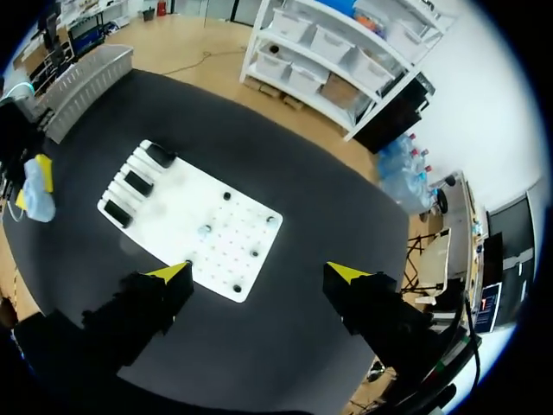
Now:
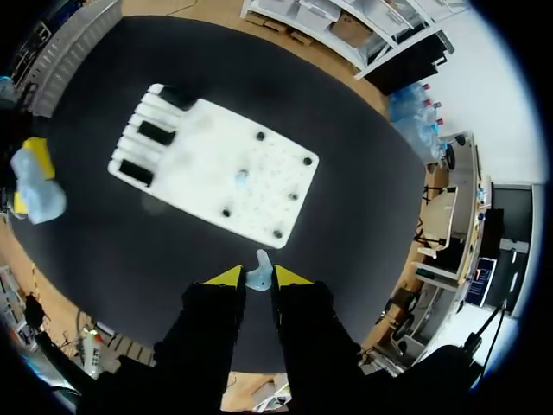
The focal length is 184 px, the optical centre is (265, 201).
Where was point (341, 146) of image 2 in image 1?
[308, 205]
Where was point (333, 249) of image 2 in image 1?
[300, 306]
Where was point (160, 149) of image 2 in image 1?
[140, 198]
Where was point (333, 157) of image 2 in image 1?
[299, 216]
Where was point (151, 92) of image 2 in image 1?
[141, 146]
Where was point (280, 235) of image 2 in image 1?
[239, 289]
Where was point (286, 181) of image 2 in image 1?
[248, 238]
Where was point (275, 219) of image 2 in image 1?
[235, 273]
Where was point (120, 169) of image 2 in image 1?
[105, 208]
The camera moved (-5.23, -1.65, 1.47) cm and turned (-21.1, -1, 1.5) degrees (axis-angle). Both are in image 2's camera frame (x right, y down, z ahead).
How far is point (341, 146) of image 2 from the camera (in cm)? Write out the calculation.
In image 1: (308, 205)
Lens distortion: too large to triangulate
Estimated depth ≈ 29.7 cm
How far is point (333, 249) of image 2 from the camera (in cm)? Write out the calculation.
In image 1: (300, 306)
Lens distortion: too large to triangulate
Estimated depth ≈ 30.3 cm
